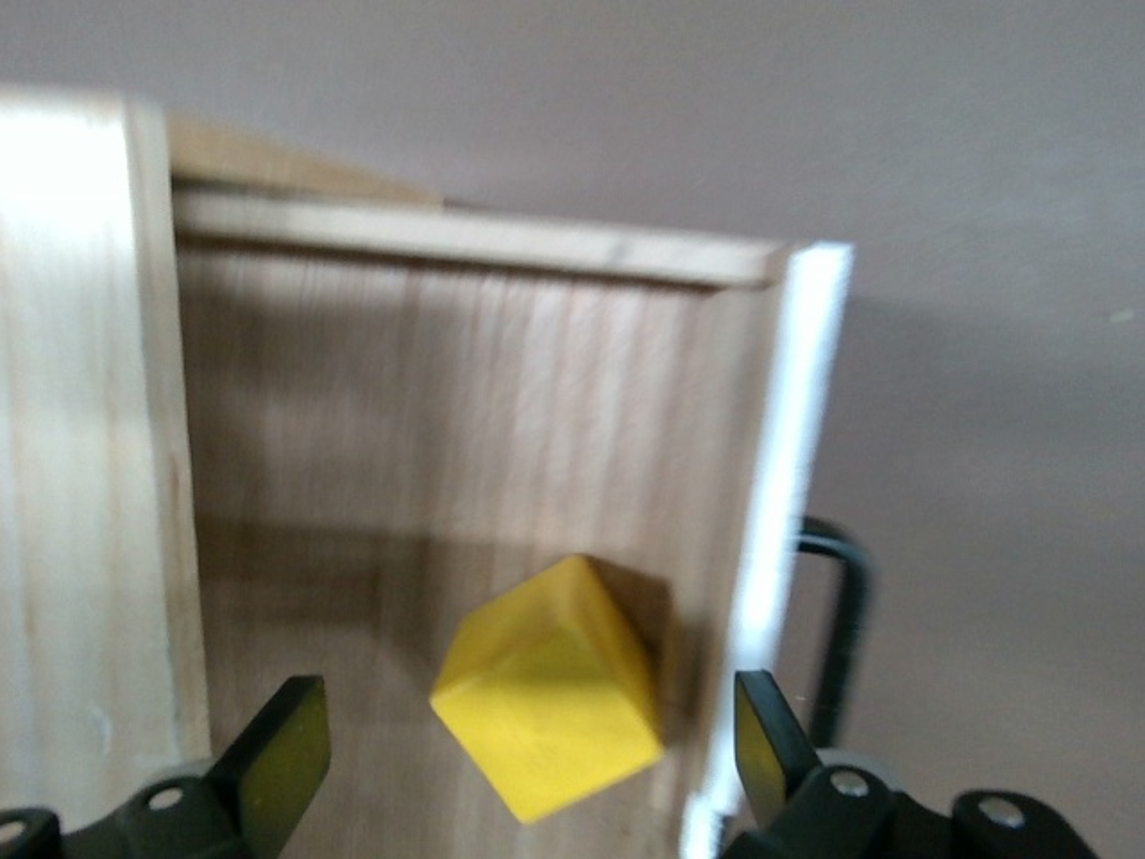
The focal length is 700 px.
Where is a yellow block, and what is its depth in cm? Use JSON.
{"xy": [551, 689], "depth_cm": 17.1}
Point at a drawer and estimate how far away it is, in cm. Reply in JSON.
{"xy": [448, 430], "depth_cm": 20.4}
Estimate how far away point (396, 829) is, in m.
0.235
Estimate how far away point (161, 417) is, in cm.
15.1
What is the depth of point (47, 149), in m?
0.137
